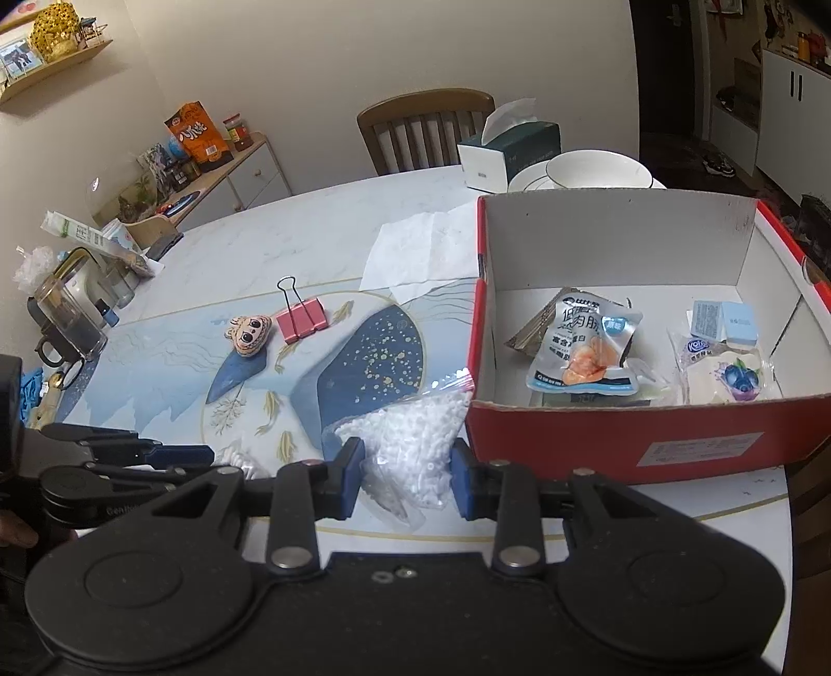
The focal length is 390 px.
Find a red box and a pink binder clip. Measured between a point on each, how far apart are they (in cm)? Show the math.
Red box: at (662, 249), depth: about 30.0 cm
Pink binder clip: at (304, 317), depth: about 41.3 cm
Difference across the image: about 36.0 cm
Depth difference = 41.3 - 30.0 = 11.3 cm
Straight-line distance = sqrt(difference across the image^2 + depth difference^2) = sqrt(36.0^2 + 11.3^2) = 37.7 cm
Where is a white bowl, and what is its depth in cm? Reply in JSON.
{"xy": [578, 167], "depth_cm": 37.0}
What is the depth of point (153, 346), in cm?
50.7
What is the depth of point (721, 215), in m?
0.25
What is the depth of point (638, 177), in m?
0.33
